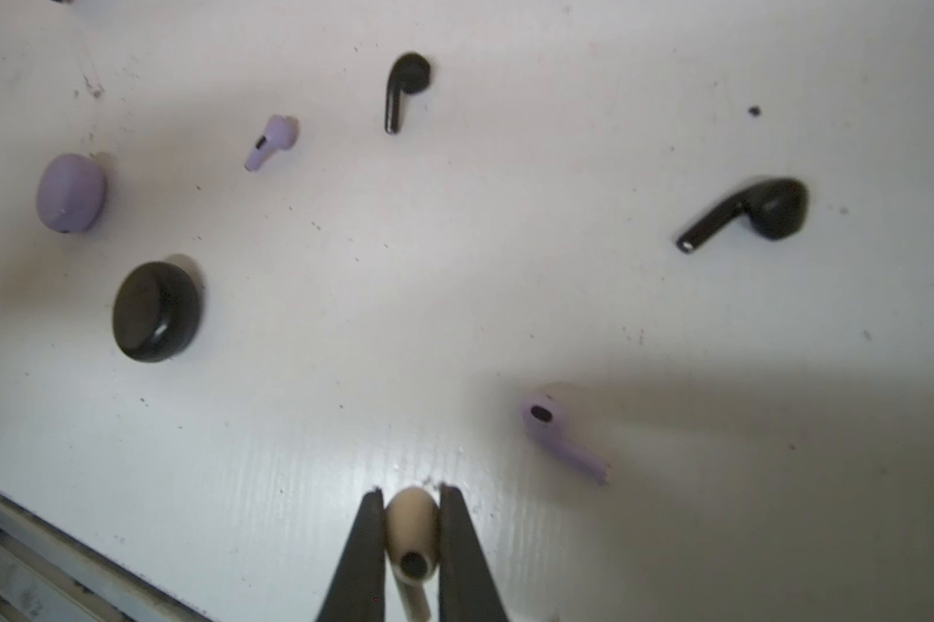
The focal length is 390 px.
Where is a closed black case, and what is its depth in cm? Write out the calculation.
Position in the image: (157, 311)
Edges: (157, 261), (157, 361)
Span in pixels = 361 − 261 = 100 px
Physical span ≈ 4.8 cm
Depth = focal length × physical span ÷ span in pixels = 390 × 4.8 ÷ 100 = 18.7 cm
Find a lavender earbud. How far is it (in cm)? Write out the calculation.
Position in the image: (557, 434)
Edges: (527, 396), (586, 477)
Span in pixels = √((586 − 527)² + (477 − 396)²) = 100 px
Physical span ≈ 3.1 cm
Depth = focal length × physical span ÷ span in pixels = 390 × 3.1 ÷ 100 = 12.1 cm
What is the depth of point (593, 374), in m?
0.131
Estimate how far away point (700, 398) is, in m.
0.119
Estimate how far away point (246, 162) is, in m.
0.205
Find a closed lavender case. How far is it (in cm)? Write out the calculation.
Position in the image: (71, 192)
Edges: (38, 187), (105, 200)
Span in pixels = √((105 − 38)² + (200 − 187)²) = 68 px
Physical span ≈ 4.5 cm
Depth = focal length × physical span ÷ span in pixels = 390 × 4.5 ÷ 68 = 25.8 cm
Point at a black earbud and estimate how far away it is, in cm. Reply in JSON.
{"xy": [749, 207], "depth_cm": 11.7}
